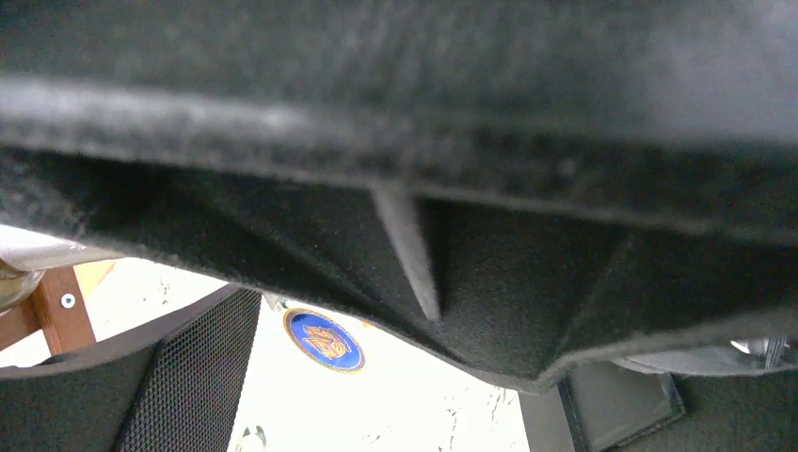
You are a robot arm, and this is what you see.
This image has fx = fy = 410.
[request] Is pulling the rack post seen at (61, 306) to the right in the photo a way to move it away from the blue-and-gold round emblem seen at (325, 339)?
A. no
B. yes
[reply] A
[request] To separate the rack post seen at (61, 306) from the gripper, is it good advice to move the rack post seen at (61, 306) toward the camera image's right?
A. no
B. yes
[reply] A
